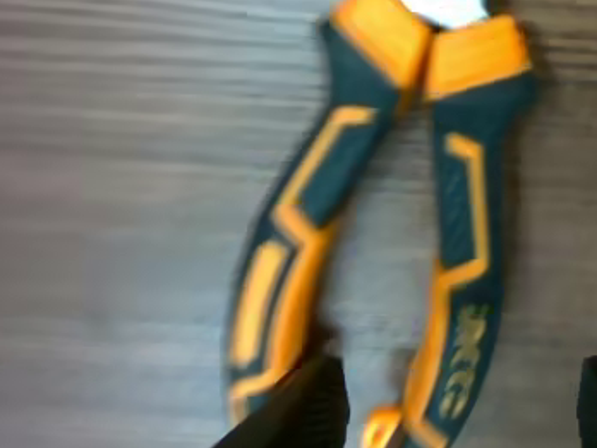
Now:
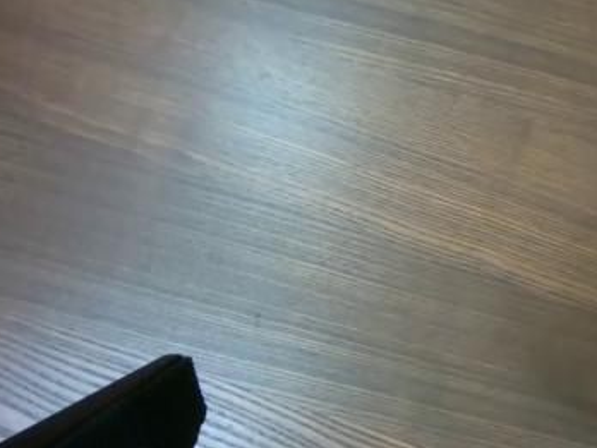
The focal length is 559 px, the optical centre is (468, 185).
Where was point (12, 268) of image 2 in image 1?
out of view
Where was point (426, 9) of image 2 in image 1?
out of view
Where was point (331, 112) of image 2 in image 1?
out of view
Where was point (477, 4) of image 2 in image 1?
out of view
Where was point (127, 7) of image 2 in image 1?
out of view
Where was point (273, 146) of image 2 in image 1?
out of view
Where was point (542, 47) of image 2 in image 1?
out of view
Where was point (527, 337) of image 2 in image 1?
out of view
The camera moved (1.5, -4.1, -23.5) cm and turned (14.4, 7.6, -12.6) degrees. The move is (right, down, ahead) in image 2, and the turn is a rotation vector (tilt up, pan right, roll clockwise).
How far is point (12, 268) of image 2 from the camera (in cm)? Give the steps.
Match in image 1: out of view, so can't triangulate
Estimated depth ≈ 34.6 cm
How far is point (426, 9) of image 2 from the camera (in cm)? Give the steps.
Match in image 1: out of view, so can't triangulate
Estimated depth ≈ 35.5 cm
